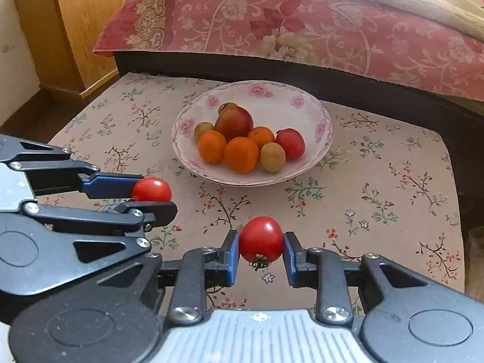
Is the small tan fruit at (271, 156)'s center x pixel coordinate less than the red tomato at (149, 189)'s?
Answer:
no
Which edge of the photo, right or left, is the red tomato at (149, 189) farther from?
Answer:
right
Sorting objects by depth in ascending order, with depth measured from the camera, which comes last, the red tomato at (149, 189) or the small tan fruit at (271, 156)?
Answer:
the small tan fruit
